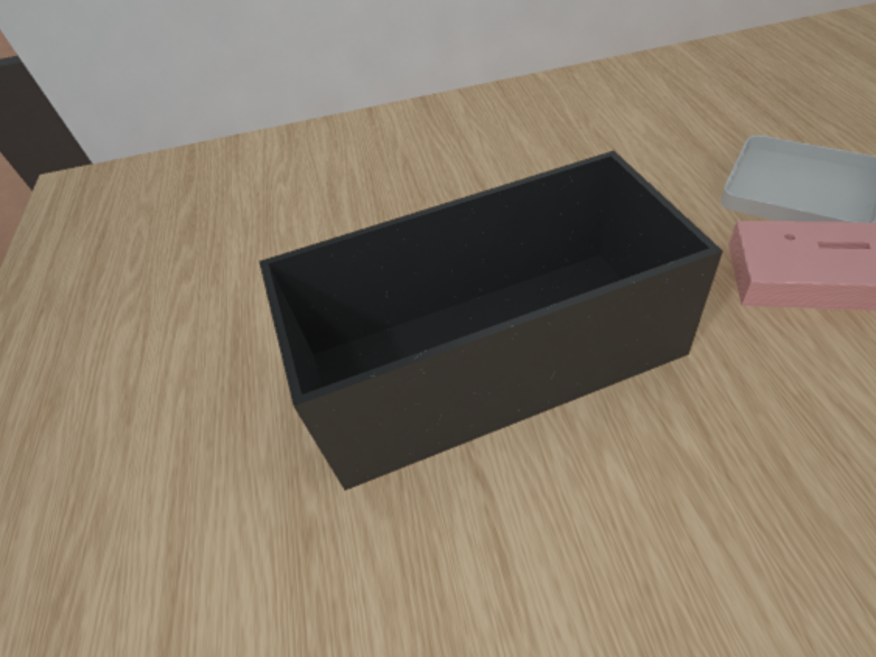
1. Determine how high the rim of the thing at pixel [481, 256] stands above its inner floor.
around 8.0 centimeters
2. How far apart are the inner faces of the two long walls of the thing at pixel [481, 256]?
around 10.0 centimeters
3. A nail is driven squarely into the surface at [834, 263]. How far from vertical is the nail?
around 0°
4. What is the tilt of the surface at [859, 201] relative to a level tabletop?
around 0°
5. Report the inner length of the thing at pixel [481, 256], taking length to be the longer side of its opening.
around 21.7 centimeters
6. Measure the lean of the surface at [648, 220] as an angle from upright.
around 0°
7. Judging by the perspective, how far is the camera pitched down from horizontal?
around 47°
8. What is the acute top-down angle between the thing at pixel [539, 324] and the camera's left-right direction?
around 19°
